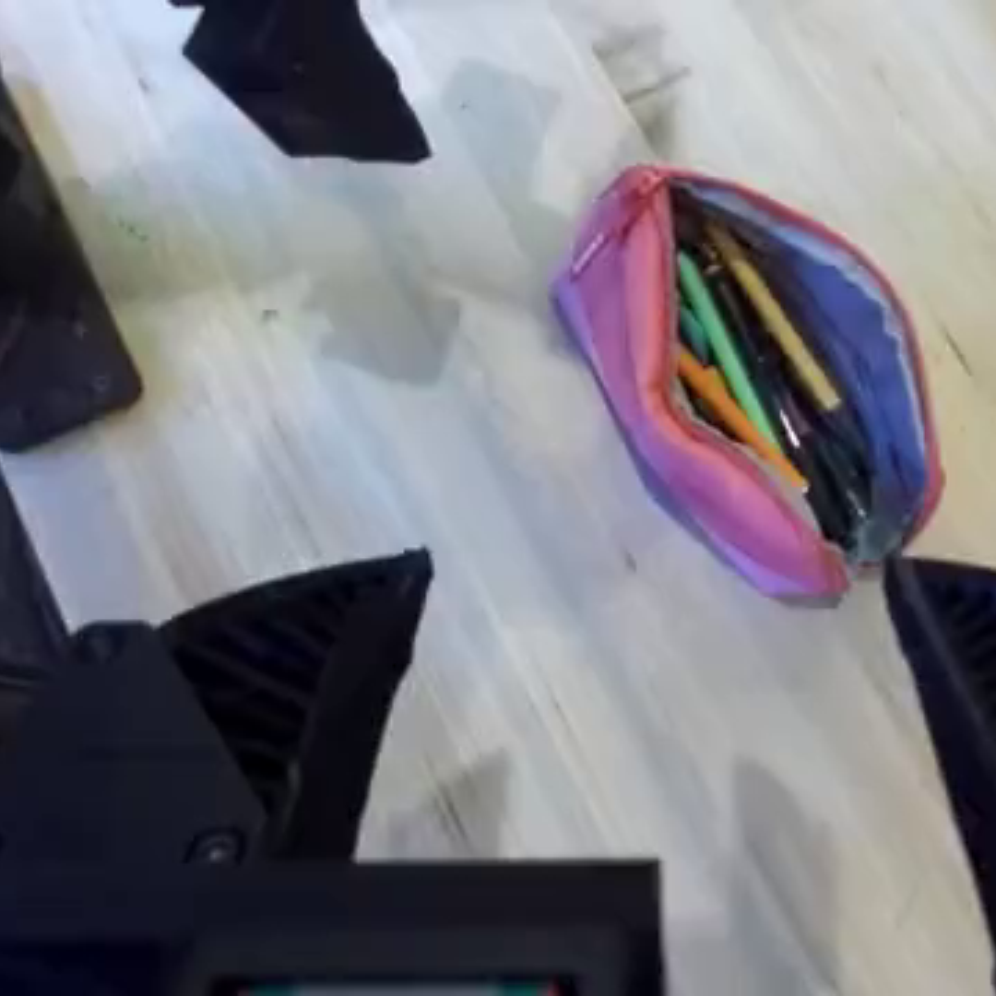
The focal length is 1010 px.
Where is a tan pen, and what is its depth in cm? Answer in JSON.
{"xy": [776, 319], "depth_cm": 48.1}
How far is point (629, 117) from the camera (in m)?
0.559
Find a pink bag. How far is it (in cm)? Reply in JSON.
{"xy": [615, 291], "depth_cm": 45.9}
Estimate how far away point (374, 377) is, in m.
0.501
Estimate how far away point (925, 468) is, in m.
0.431
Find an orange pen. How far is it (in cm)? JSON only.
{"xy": [701, 377], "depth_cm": 47.6}
